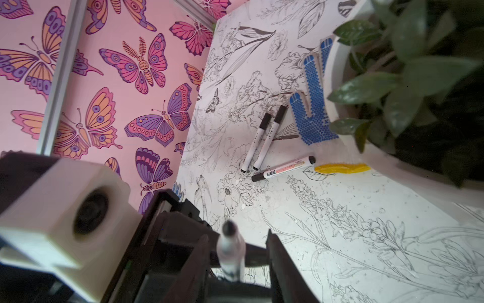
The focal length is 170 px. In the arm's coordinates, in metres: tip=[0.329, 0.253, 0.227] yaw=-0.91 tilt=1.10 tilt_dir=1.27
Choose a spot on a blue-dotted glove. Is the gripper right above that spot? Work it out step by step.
Blue-dotted glove: at (313, 126)
Spot straight below the gripper: (354, 225)
Error right in the picture ≈ -0.027 m
Error up in the picture ≈ 0.143 m
Picture right, in the arm's axes = (cos(yaw), sin(yaw)) = (cos(-0.91), sin(-0.91)) = (0.614, -0.790)
Picture up, in the arm's axes = (-sin(yaw), cos(yaw)) = (0.790, 0.614)
Move = error right · picture right + error up · picture up = -0.027 · (0.614, -0.790) + 0.143 · (0.790, 0.614) = (0.096, 0.109) m
Goal = tip + move = (0.329, 0.253) + (0.096, 0.109) = (0.425, 0.362) m
Length of the move = √(0.096² + 0.109²) = 0.145 m
Lined up (within 0.02 m)? 0.145 ≥ 0.02, so no
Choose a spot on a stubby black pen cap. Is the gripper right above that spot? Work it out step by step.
Stubby black pen cap: at (281, 111)
Spot straight below the gripper: (354, 225)
Error right in the picture ≈ -0.082 m
Error up in the picture ≈ 0.194 m
Picture right, in the arm's axes = (cos(yaw), sin(yaw)) = (cos(-0.91), sin(-0.91)) = (0.614, -0.790)
Picture up, in the arm's axes = (-sin(yaw), cos(yaw)) = (0.790, 0.614)
Move = error right · picture right + error up · picture up = -0.082 · (0.614, -0.790) + 0.194 · (0.790, 0.614) = (0.103, 0.184) m
Goal = tip + move = (0.329, 0.253) + (0.103, 0.184) = (0.432, 0.437) m
Length of the move = √(0.103² + 0.184²) = 0.211 m
Lined up (within 0.02 m)? 0.211 ≥ 0.02, so no
